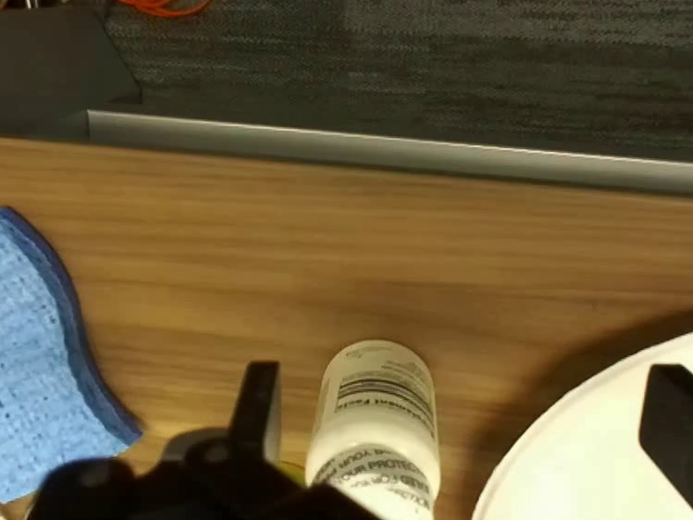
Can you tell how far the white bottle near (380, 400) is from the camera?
Looks like 224 mm.

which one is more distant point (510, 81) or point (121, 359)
The farther one is point (510, 81).

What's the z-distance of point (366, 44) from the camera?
Close to 1282 mm.

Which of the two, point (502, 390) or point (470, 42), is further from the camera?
That's point (470, 42).

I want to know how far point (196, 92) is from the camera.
The depth is 1339 mm.

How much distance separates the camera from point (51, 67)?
1090 mm.

